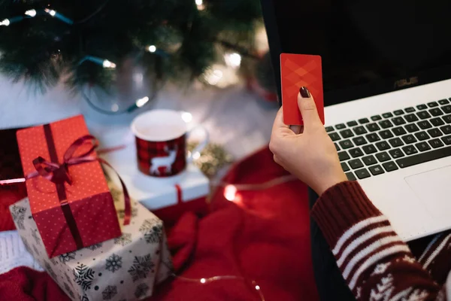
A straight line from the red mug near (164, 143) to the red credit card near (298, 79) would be 312 millimetres long.
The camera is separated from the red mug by 1075 millimetres.
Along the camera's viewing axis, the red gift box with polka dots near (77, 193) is 915 millimetres out.
